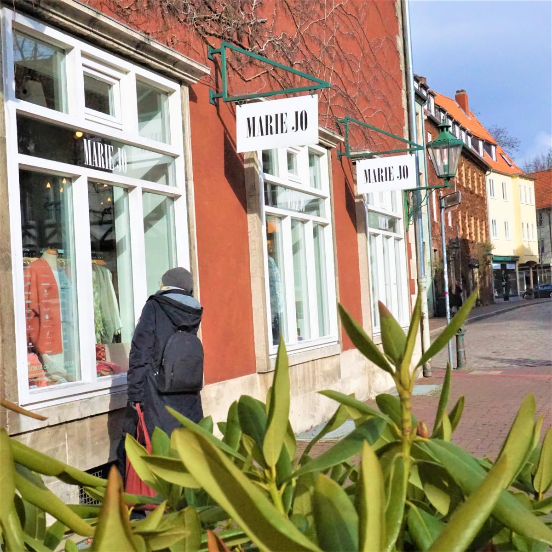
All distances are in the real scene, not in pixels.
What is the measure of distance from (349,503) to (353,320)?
0.19 metres

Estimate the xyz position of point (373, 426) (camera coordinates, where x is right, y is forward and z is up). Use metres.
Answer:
(0.11, 0.82, -0.17)

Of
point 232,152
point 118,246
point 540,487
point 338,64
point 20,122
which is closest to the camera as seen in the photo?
point 540,487

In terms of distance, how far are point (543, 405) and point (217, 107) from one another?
229 inches

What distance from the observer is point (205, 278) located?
7406 mm

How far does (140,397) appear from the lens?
5.28m

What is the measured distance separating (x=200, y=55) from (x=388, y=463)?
7.31m

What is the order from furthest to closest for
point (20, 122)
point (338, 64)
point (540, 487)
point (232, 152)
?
point (338, 64), point (232, 152), point (20, 122), point (540, 487)

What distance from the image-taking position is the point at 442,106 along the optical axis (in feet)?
152

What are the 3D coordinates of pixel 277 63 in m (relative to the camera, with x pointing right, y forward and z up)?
(0.02, 7.96, 2.27)

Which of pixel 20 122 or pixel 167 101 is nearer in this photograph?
pixel 20 122

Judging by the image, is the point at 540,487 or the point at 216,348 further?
the point at 216,348

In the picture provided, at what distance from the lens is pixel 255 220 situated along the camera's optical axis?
835cm

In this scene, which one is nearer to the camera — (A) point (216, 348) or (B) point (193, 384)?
(B) point (193, 384)

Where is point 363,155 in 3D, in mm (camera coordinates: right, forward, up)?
(1356, 11547, 1861)

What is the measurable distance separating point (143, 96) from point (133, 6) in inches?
32.0

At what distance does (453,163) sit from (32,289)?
9.35 metres

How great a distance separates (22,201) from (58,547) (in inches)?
184

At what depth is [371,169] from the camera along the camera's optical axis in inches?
439

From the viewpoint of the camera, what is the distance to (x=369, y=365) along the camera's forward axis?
11680 mm

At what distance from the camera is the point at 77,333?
5.76m

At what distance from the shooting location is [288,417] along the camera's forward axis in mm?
783

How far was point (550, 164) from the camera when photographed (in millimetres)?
63625
